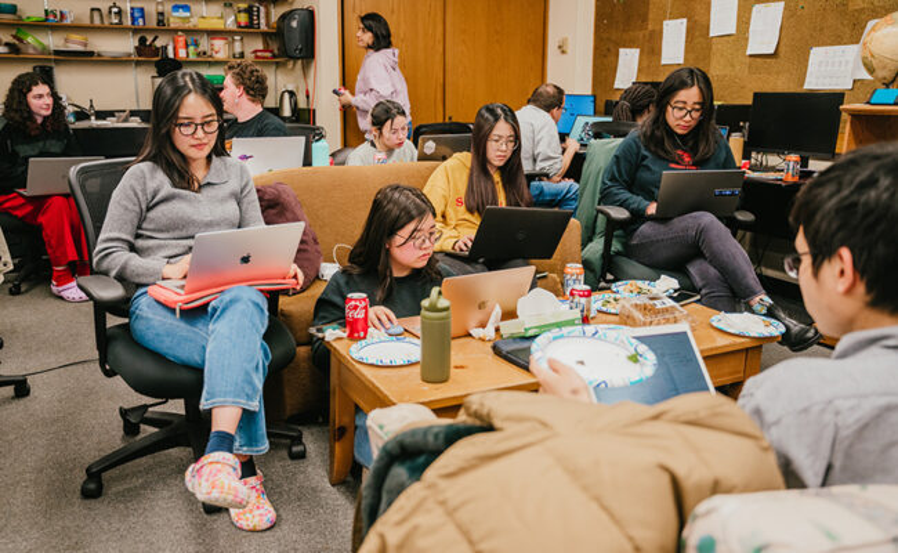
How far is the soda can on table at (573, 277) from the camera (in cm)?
231.6
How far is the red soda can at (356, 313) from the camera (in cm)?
193.7
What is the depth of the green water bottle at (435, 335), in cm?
163.3
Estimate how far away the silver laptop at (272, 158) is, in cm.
326.4
